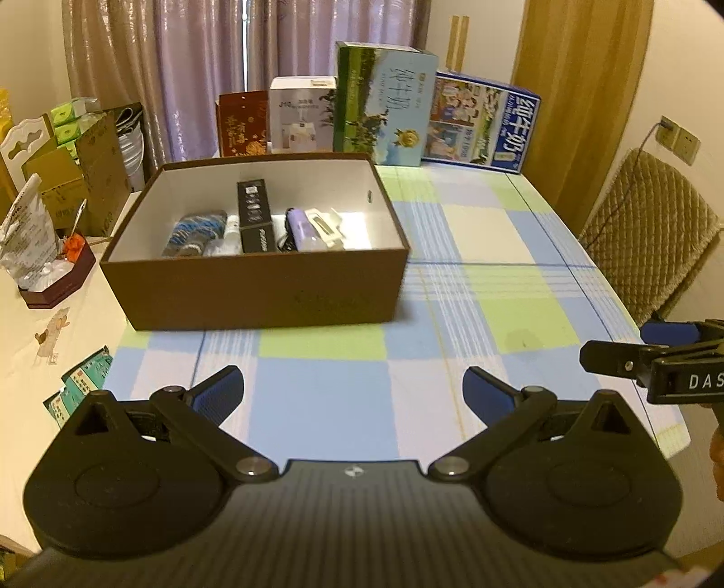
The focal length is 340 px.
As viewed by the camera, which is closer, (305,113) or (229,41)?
(305,113)

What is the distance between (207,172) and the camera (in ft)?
1.579

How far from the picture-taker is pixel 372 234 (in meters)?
0.505

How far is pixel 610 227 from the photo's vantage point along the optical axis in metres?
0.857

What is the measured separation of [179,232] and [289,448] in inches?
14.38

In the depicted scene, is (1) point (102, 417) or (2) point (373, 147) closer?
(1) point (102, 417)

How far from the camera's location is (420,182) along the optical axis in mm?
698

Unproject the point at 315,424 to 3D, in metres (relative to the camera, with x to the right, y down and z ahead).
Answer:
(-0.039, 0.139, 0.318)

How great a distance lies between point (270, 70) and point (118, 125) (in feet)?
2.404

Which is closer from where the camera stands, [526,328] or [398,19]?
[526,328]

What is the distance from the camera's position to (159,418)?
7.8 cm

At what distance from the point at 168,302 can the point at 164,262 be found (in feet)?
0.203

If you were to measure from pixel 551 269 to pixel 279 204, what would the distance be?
491mm

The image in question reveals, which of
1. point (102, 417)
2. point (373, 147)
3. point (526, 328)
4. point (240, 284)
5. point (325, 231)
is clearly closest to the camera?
point (102, 417)

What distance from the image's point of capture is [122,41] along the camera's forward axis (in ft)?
3.305

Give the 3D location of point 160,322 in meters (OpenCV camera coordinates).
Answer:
(-0.238, 0.044, 0.365)

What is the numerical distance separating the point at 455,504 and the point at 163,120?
181.7cm

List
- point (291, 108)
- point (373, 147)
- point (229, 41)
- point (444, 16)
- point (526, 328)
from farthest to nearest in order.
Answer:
point (229, 41) → point (444, 16) → point (373, 147) → point (291, 108) → point (526, 328)

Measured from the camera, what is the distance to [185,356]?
35.7cm

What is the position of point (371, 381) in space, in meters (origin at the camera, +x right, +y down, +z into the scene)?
(0.019, 0.103, 0.360)

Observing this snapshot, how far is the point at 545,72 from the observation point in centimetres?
66.7

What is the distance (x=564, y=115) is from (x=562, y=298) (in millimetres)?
658

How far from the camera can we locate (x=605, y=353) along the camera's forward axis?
0.499ft
